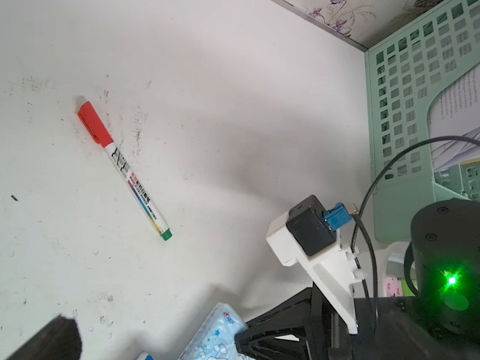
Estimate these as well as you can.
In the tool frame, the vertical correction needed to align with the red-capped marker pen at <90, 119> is 2.2 centimetres down.
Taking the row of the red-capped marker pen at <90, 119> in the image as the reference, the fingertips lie below it.
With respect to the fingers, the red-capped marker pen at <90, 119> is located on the left.
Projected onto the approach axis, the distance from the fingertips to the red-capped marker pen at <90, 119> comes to 21.3 centimetres.
